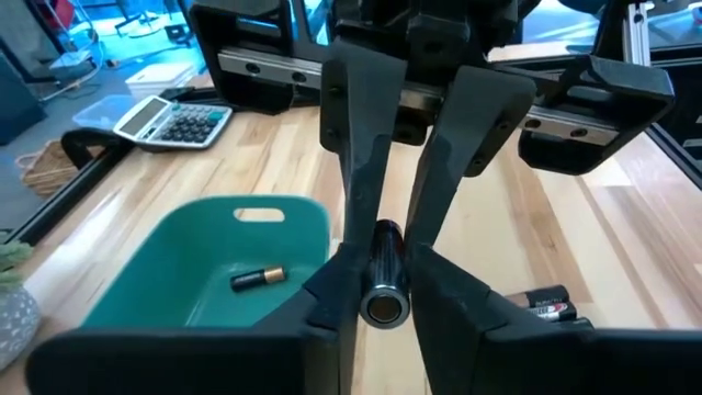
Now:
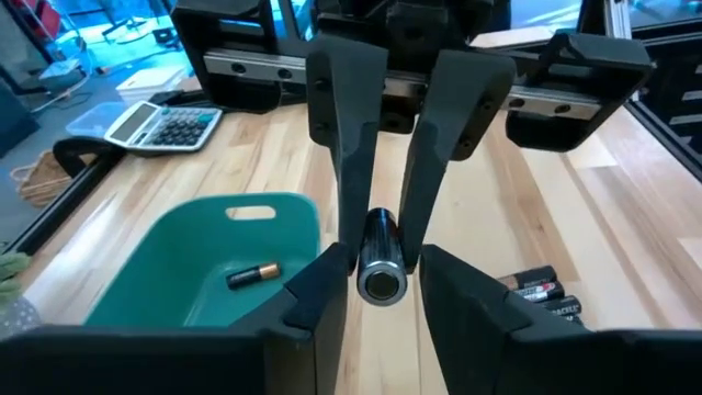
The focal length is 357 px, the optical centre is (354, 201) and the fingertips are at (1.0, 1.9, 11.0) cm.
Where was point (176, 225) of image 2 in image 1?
[182, 223]
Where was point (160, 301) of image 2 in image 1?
[163, 300]
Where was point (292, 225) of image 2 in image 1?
[300, 229]
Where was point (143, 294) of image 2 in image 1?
[146, 293]
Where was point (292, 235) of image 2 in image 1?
[299, 239]
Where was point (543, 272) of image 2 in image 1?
[555, 292]
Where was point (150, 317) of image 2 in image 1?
[152, 316]
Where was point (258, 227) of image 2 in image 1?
[265, 230]
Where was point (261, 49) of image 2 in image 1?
[276, 51]
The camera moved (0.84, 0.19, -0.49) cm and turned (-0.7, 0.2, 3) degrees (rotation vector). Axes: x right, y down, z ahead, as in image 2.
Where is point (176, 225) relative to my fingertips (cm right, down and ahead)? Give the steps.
In image 1: (182, 223)
Lens distortion: small
Corrected for the turn = (182, 223) rotated by (0.7, -0.2, -3) degrees = (182, 228)
Parallax in x = 182 - 176 = 6 px, too small to triangulate
Depth by eye: about 31.0 cm
Right of the camera = (x - centre x) * depth / focal length = (176 - 354) * 31.0 / 357 = -15.5 cm
Down from the camera = (y - centre y) * depth / focal length = (225 - 201) * 31.0 / 357 = 2.1 cm
Offset = (right, down, depth) - fingertips = (-15.5, 2.1, 31.0) - (1.0, 1.9, 11.0) = (-16.5, 0.2, 20.0) cm
Is that point where the fingertips would close? no
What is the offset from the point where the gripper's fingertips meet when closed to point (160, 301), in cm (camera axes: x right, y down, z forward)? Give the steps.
In image 1: (163, 300)
Lens distortion: small
Corrected for the turn = (163, 300) rotated by (0.7, -0.2, -3) degrees = (167, 305)
Parallax in x = 167 - 160 = 7 px, too small to triangulate
Depth by eye: about 29.3 cm
Right of the camera: about -16.1 cm
Down from the camera: about 8.3 cm
Offset = (right, down, depth) - fingertips = (-16.1, 8.3, 29.3) - (1.0, 1.9, 11.0) = (-17.1, 6.4, 18.3) cm
Is that point where the fingertips would close? no
